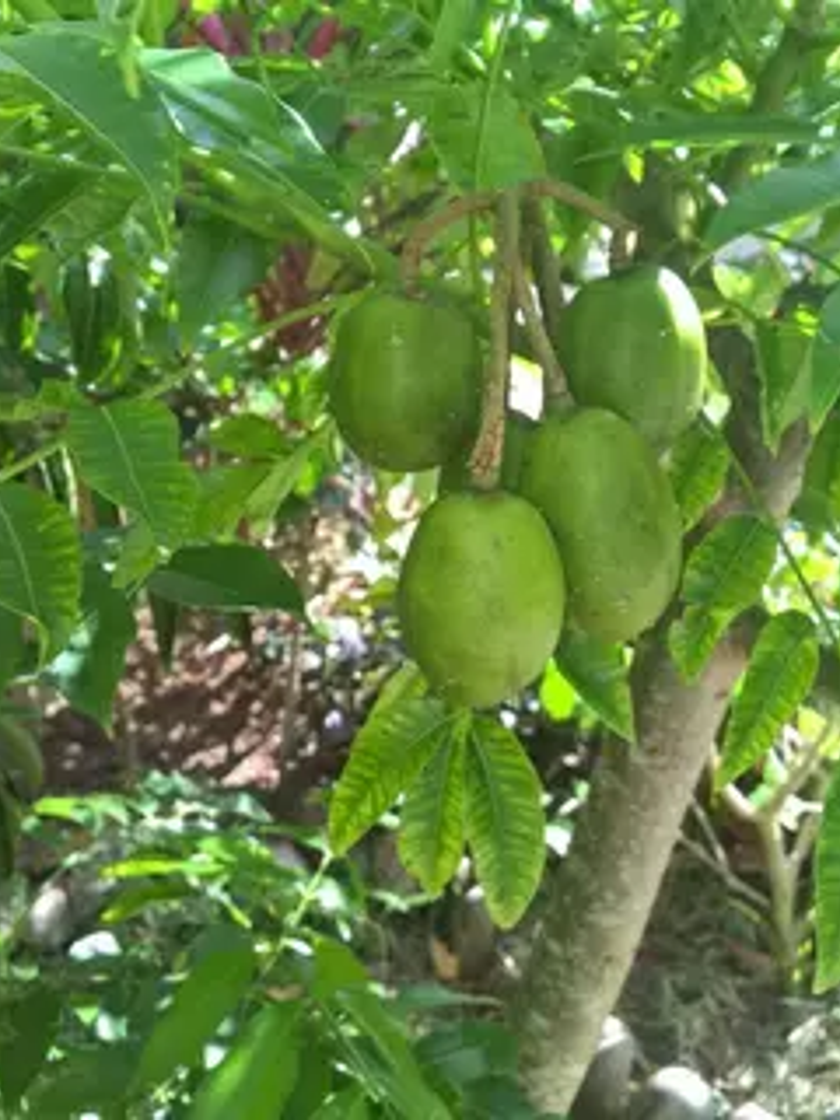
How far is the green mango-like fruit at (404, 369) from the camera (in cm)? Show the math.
Edge pixels: (397, 289), (397, 473)
Physical span ≈ 8.8 cm
Apparent span = 473 - 289 = 184 px
Focal length ≈ 1790 px
Distance = focal length * physical span / apparent span = 1790 * 8.8 / 184 = 85.6 cm
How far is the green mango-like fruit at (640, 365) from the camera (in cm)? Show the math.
Edge pixels: (654, 266), (654, 443)
Physical span ≈ 8.6 cm
Apparent span = 443 - 266 = 177 px
Distance = focal length * physical span / apparent span = 1790 * 8.6 / 177 = 87.0 cm
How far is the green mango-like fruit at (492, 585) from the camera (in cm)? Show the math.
Edge pixels: (482, 491), (482, 708)
Physical span ≈ 9.6 cm
Apparent span = 708 - 491 = 217 px
Distance = focal length * physical span / apparent span = 1790 * 9.6 / 217 = 79.2 cm
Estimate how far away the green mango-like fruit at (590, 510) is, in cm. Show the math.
Edge pixels: (567, 410), (647, 630)
Physical span ≈ 10.7 cm
Apparent span = sqrt((647 - 567)^2 + (630 - 410)^2) = 234 px
Distance = focal length * physical span / apparent span = 1790 * 10.7 / 234 = 81.9 cm
